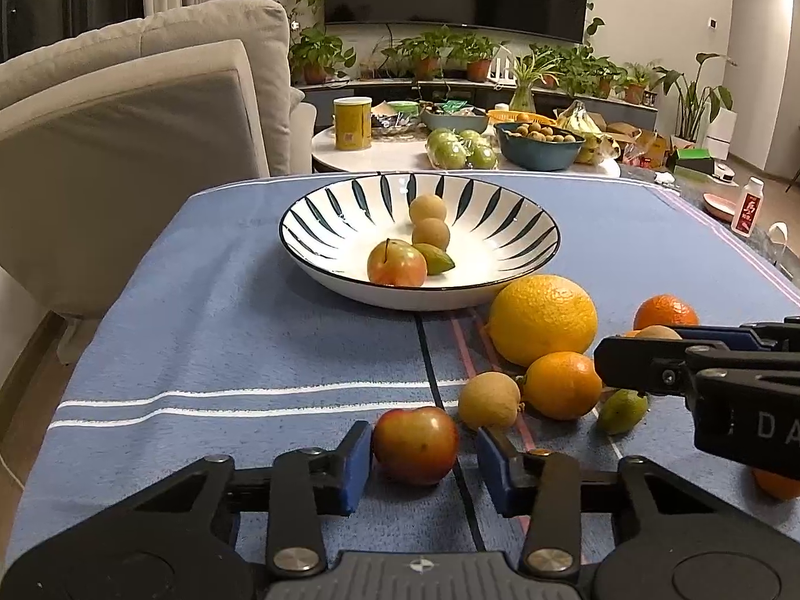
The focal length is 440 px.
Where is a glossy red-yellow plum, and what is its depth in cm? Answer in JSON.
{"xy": [416, 444], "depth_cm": 14.7}
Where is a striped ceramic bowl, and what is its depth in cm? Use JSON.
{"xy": [328, 215], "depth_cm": 31.4}
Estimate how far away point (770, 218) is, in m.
2.277
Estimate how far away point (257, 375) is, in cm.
20.5
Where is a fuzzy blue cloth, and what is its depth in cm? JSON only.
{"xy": [219, 314], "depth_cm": 24.3}
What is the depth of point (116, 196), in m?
0.474
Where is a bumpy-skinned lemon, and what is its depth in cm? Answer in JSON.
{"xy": [544, 319], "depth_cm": 19.5}
